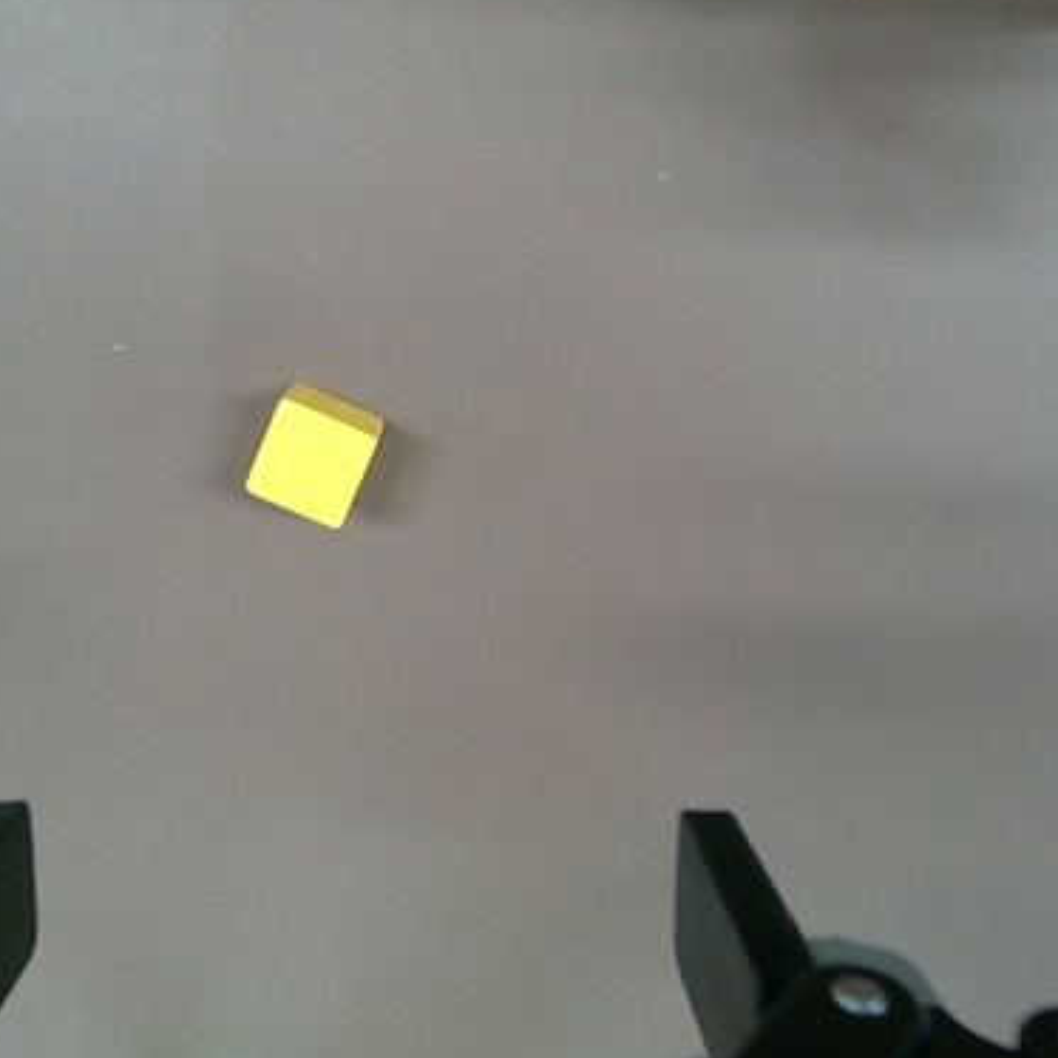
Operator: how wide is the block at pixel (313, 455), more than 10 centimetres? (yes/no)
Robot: No.
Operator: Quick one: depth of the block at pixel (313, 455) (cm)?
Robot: 51.6 centimetres.
